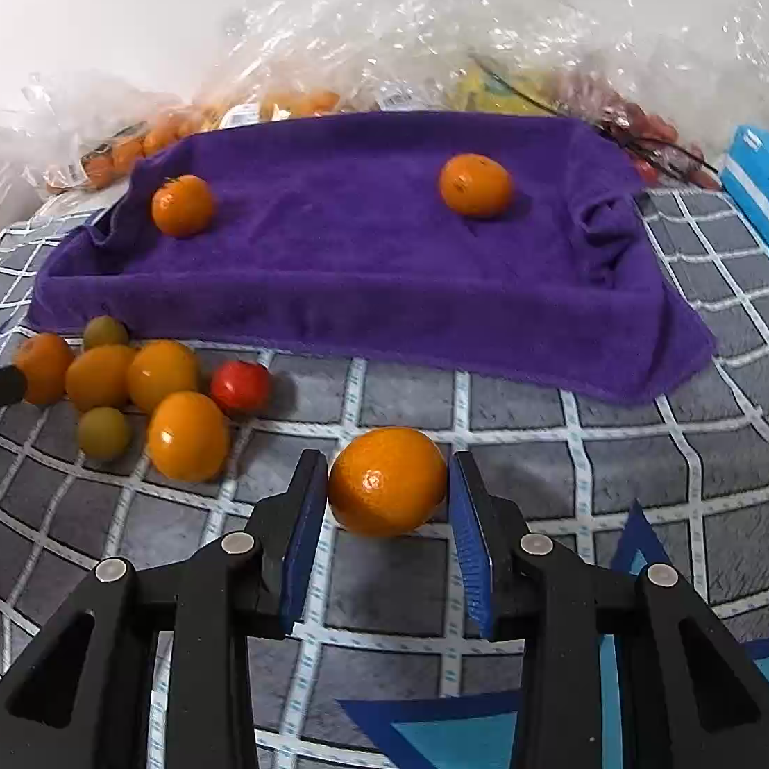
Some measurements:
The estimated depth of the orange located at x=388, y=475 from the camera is 4.0 in.
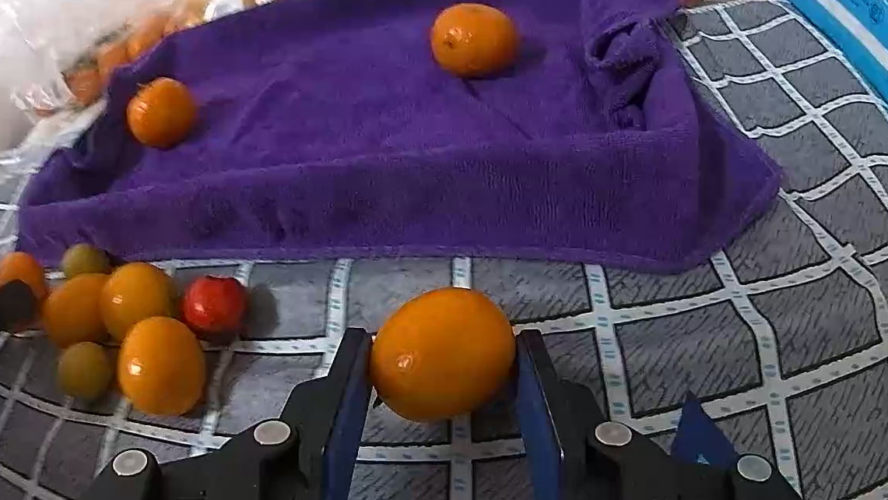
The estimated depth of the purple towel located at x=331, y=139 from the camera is 8.8 in.
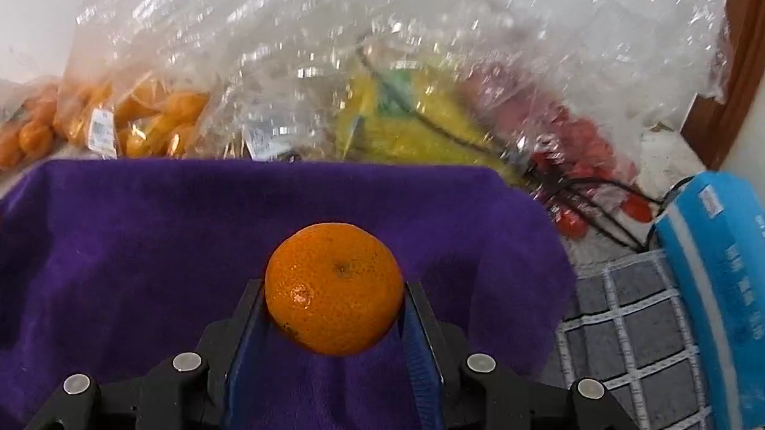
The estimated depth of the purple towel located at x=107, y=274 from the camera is 8.0 in.
